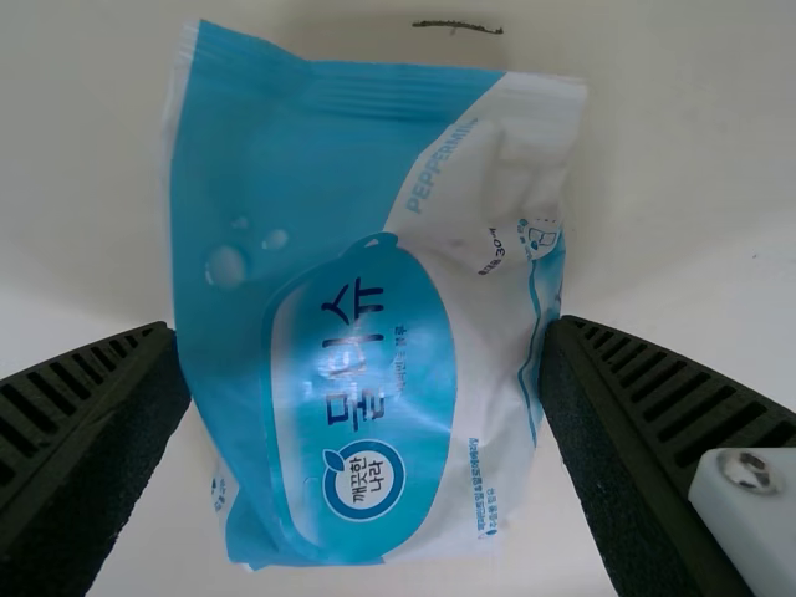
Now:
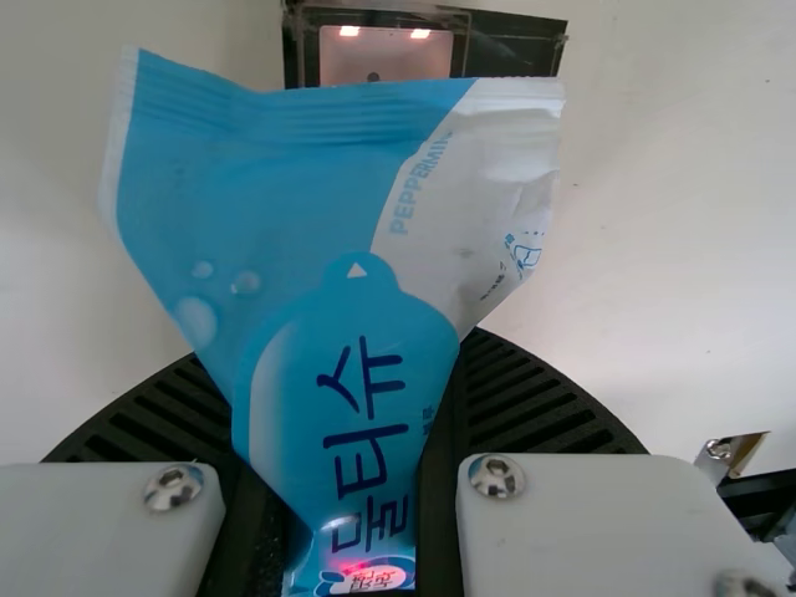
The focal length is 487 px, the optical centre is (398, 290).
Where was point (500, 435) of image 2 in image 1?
on the gripper
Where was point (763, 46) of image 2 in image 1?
[727, 233]
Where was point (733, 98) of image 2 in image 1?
[714, 277]
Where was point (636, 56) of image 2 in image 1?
[599, 257]
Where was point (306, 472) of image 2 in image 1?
moved
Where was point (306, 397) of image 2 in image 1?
moved
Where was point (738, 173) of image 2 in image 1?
[749, 340]
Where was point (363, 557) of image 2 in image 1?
moved
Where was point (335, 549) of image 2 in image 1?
moved
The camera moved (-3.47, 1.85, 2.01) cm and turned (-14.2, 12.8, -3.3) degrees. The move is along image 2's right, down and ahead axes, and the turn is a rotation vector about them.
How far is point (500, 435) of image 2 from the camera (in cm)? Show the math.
Same point in image 1: it moves with the camera, so can't triangulate
Depth ≈ 8.3 cm
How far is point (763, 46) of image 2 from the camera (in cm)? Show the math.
Same point in image 1: (727, 233)
Lens distortion: small
With the camera's turn undone = (727, 233) rotated by (14.2, -12.8, 3.3) degrees = (605, 134)
Parallax in x = 605 - 763 = -158 px
Pixels from centre = 605 - 398 = 207 px
Depth = (focal length × move right - pixels from centre × move ahead) / parallax = (487 × (-3.47) - 207 × 2.01) / (-158) = (-1689.89 - 416.07) / (-158) = -2105.96 / (-158) = 13.3 cm
